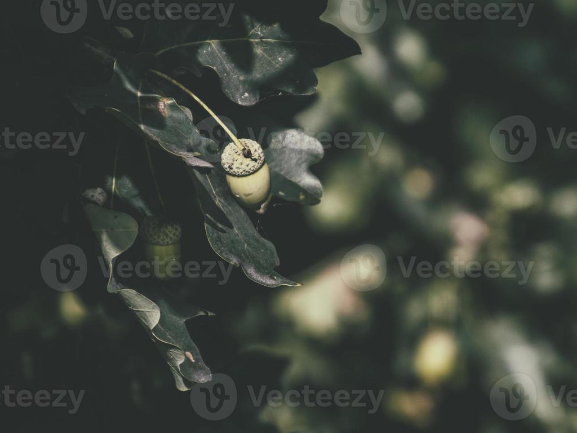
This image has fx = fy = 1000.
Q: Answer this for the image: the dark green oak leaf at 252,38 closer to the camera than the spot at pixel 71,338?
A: yes
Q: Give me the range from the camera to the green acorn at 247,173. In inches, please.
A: about 14.1 inches
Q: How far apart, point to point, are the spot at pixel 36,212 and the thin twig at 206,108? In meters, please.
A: about 0.076 meters
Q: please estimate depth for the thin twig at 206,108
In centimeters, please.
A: about 34.5 centimeters
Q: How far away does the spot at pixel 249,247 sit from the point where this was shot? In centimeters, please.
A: about 33.3 centimeters
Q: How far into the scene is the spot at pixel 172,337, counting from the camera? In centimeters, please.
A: about 32.8 centimeters
